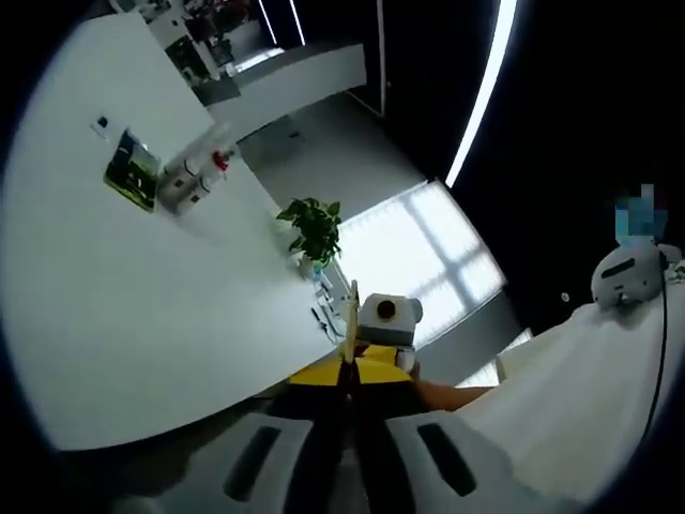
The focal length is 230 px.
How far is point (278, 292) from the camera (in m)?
0.714
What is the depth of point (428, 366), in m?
2.187
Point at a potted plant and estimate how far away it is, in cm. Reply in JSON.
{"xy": [315, 218], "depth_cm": 109.5}
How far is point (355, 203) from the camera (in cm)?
280.2
